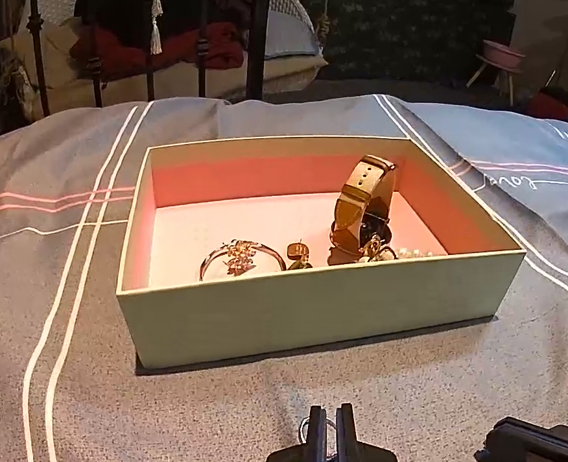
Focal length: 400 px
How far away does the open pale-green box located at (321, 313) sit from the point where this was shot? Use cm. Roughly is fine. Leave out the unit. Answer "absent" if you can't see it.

17

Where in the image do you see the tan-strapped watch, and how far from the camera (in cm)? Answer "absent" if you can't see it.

(363, 202), 22 centimetres

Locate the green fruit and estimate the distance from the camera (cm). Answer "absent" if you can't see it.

absent

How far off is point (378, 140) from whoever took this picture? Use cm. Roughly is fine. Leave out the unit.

29

